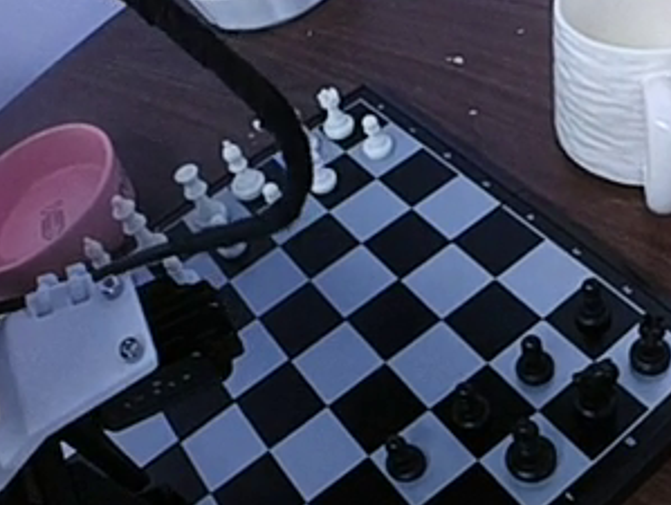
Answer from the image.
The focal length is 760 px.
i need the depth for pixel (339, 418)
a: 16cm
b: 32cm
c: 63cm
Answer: b
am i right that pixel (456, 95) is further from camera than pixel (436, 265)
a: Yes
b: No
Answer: a
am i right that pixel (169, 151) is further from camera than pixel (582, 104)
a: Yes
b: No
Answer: a
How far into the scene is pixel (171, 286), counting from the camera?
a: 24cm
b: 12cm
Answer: a
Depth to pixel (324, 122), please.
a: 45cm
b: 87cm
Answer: a
